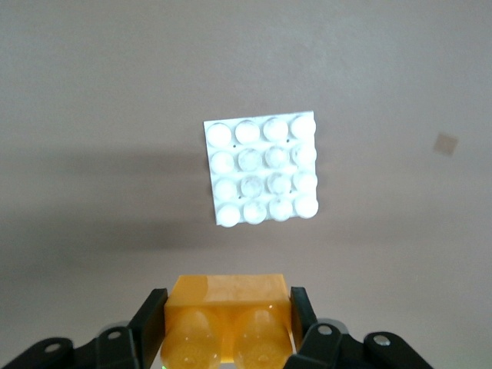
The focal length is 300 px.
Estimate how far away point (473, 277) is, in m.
0.434
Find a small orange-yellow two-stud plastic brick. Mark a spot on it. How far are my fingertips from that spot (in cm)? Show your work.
Where the fingertips would meet: pixel (229, 300), depth ≈ 16.4 cm
Small orange-yellow two-stud plastic brick: pixel (223, 318), depth ≈ 14.5 cm
Ahead = object depth − fingertip depth = 14.5 − 16.4 = -1.9 cm
Right of the fingertips ≈ -0.2 cm
Down from the fingertips ≈ 0.2 cm
Total distance = √(ahead² + right² + down²) = √((-1.9)² + (-0.2)² + 0.2²) = 1.9 cm
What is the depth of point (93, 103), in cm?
32.6
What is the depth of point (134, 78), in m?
0.323
